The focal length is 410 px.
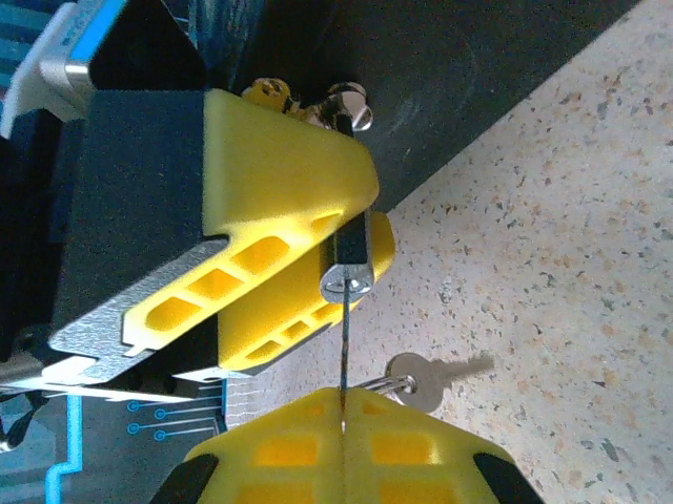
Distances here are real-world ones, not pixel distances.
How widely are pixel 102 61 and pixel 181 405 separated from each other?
2.156 feet

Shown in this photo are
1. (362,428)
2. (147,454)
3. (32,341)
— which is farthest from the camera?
(147,454)

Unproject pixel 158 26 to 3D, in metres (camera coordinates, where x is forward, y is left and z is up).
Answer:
(0.143, 0.063, 0.080)

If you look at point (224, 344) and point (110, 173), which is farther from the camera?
point (224, 344)

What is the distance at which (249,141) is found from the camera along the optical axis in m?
0.075

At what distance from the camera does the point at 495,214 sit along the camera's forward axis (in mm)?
138

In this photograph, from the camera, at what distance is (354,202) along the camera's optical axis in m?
0.087

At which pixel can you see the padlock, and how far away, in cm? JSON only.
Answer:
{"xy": [347, 263], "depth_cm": 9.1}

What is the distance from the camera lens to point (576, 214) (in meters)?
0.111

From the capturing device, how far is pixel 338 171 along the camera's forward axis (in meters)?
0.086

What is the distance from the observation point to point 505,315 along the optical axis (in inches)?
5.25

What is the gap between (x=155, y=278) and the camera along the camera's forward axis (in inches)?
2.86

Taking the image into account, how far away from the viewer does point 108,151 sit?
0.245ft

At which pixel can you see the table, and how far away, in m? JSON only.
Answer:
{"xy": [568, 316], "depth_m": 0.113}

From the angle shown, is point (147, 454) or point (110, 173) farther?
point (147, 454)

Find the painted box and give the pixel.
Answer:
(473, 84)

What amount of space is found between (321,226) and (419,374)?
102 mm

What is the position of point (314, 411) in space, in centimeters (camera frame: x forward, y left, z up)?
(7.9, 0.4, -3.0)

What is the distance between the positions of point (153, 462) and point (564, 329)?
0.734 meters

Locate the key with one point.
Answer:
(344, 352)
